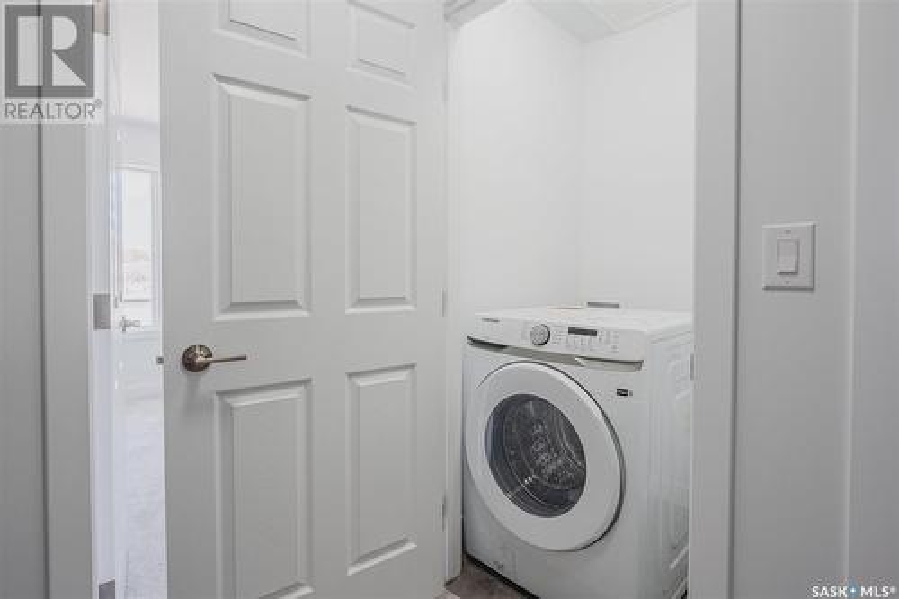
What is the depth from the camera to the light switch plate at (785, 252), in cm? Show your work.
Edges: (791, 223), (791, 290)
Actual size across the line of sight ≈ 12.0 cm
Apparent size = 290 - 223 = 67 px
Focal length ≈ 470 px
Distance = focal length · actual size / apparent size = 470 · 12.0 / 67 = 84.2 cm
